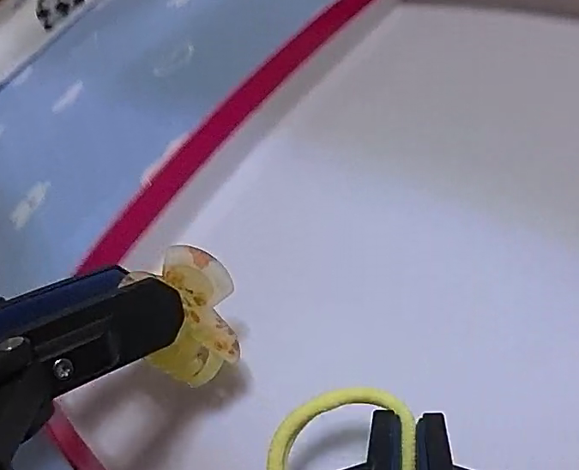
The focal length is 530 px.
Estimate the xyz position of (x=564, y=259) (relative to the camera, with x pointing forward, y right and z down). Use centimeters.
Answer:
(14.6, 8.3, 0.6)

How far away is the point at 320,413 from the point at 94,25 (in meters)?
0.605

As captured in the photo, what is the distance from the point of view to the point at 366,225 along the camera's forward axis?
0.623ft

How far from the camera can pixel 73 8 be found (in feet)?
2.252

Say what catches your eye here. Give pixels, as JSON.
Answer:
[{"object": "yellow elastic hair tie", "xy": [304, 440]}]

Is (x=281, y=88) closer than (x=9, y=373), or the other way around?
(x=9, y=373)

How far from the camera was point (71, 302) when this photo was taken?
15.0cm

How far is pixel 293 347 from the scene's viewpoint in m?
0.171

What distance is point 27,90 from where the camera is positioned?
562mm

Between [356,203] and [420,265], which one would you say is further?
[356,203]

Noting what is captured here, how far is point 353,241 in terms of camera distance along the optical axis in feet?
0.617

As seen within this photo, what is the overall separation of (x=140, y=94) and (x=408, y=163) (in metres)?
0.243

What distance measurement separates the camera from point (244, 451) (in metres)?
0.155

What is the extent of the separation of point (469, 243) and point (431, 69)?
0.346ft

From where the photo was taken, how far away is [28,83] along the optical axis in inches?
22.84

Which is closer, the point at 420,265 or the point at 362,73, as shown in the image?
the point at 420,265

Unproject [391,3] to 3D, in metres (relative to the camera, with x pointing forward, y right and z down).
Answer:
(0.284, 0.053, -0.136)

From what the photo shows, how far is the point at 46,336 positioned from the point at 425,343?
10.5 cm
